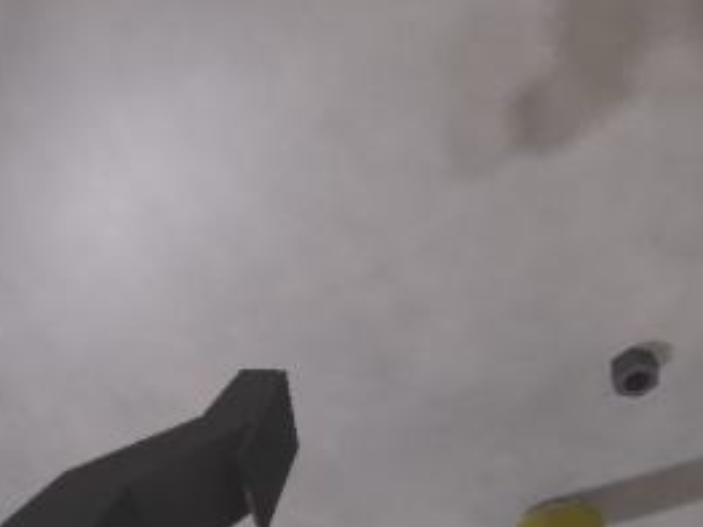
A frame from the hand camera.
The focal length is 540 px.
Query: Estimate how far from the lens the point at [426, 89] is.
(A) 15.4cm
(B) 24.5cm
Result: (A) 15.4cm
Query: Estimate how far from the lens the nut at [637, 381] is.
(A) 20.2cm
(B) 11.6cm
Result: (A) 20.2cm
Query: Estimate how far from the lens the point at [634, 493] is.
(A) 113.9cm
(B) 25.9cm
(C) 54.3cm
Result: (B) 25.9cm
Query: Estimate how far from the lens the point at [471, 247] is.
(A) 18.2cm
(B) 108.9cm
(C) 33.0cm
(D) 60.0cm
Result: (A) 18.2cm
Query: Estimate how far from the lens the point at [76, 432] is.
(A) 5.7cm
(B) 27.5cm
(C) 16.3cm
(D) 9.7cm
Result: (B) 27.5cm
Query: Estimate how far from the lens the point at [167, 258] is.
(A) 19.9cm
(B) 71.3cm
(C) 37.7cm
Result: (A) 19.9cm
